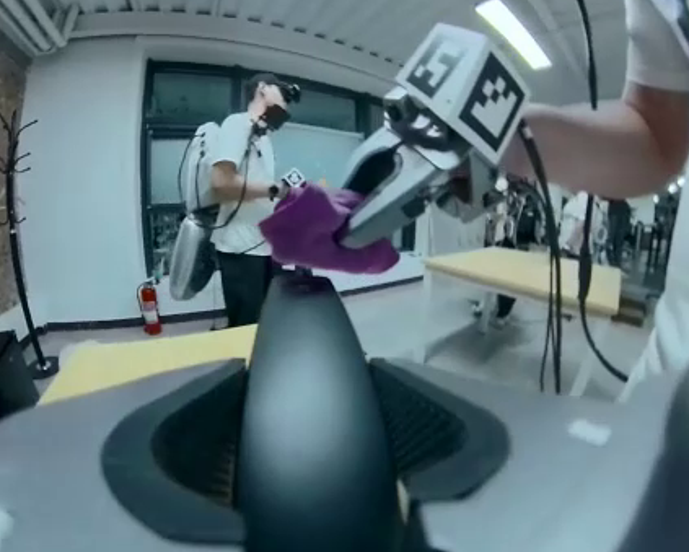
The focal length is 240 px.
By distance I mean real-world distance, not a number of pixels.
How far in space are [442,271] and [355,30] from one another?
97.03 inches

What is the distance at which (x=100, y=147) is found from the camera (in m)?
1.257

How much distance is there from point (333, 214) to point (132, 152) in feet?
7.749

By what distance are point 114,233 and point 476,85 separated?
8.126ft

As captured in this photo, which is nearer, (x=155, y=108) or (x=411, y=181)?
(x=411, y=181)

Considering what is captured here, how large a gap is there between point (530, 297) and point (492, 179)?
1067 millimetres

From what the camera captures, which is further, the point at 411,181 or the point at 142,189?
the point at 142,189

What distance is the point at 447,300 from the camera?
9.338 feet

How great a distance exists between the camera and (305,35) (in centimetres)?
179.9

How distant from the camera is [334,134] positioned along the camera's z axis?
2684 mm

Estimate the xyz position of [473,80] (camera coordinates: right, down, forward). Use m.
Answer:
(0.094, -0.129, 0.132)

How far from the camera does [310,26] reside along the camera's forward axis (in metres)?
1.677

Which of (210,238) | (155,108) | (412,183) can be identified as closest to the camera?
(412,183)

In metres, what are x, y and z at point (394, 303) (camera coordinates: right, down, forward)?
(0.587, 0.324, 2.890)

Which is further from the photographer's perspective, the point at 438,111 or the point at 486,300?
the point at 486,300

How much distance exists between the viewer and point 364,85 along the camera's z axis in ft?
8.368

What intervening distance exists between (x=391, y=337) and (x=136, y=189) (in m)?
2.570

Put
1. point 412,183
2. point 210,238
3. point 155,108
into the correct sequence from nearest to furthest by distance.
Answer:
point 412,183, point 210,238, point 155,108

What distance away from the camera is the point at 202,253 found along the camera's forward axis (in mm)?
978

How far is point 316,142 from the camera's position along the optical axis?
8.499 ft

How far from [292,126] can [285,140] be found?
0.634ft

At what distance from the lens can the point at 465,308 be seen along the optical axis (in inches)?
103.64

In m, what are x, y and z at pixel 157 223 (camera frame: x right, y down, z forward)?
(-1.813, -0.473, 1.932)
